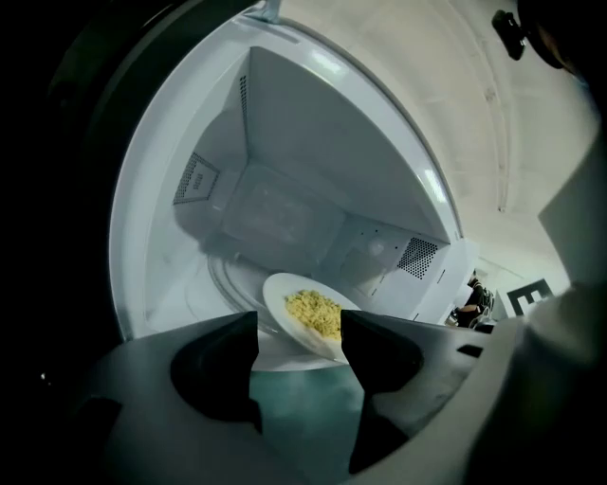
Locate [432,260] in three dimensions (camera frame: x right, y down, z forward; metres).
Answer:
(0.190, 0.025, 0.169)

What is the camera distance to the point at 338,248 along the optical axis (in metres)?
0.371

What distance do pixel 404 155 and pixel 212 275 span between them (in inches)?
8.19

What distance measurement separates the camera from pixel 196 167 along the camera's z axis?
4.79 inches

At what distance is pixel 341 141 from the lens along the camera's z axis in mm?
102

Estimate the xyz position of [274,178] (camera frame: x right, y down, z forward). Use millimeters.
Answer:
(-65, -148, 308)

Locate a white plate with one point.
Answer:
(272, 295)

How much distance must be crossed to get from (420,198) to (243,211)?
322 millimetres

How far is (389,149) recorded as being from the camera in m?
0.079

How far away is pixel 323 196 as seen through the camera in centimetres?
34.7

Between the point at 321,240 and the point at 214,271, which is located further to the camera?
the point at 321,240

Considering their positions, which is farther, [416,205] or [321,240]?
[321,240]

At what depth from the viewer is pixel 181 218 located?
0.137 m

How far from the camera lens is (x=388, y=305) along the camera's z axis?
8.04 inches

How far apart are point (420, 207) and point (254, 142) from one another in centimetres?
22.8

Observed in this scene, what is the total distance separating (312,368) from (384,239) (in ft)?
0.802

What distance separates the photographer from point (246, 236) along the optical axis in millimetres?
327

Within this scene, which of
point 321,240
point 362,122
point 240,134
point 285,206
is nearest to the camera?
point 362,122
